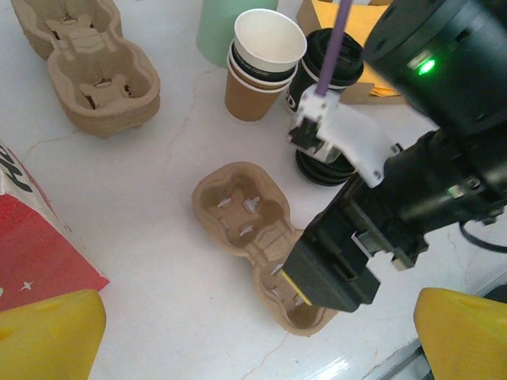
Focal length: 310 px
Poking the red-and-white paper bag @ (36, 237) so it moves toward the image's vertical centre line: right or left side?
Answer:
Left
Which of the gripper's sides, right or left, faces the takeout coffee @ (349, 60) from the wrist camera's view?
Answer:
Right
In a mirror-image copy of this picture, where would the brown two-cell cup carrier @ (238, 210) be relative to the takeout coffee @ (349, 60): right or left?
Answer:
Right
If a scanner read this picture from top to bottom, which of the brown two-cell cup carrier @ (238, 210) or the takeout coffee @ (349, 60) would get scanned last?
Answer:
The brown two-cell cup carrier
